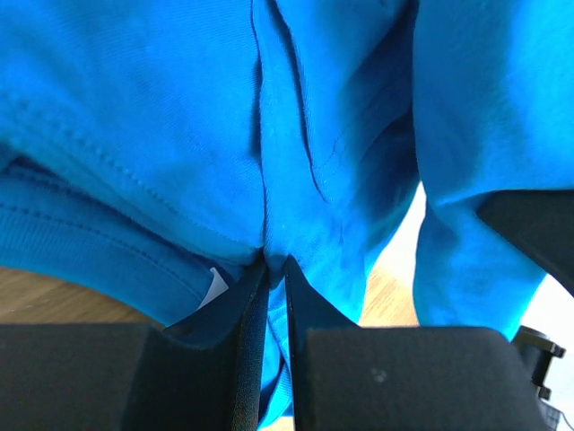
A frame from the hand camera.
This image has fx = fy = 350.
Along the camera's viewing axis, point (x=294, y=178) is 12.8 centimeters out.
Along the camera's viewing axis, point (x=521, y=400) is 2.9 centimeters out.
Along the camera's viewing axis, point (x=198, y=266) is 11.3 centimeters out.
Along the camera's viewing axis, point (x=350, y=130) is 14.5 centimeters out.
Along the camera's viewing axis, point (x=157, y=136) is 9.0 centimeters out.
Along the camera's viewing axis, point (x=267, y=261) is 13.2 centimeters out.
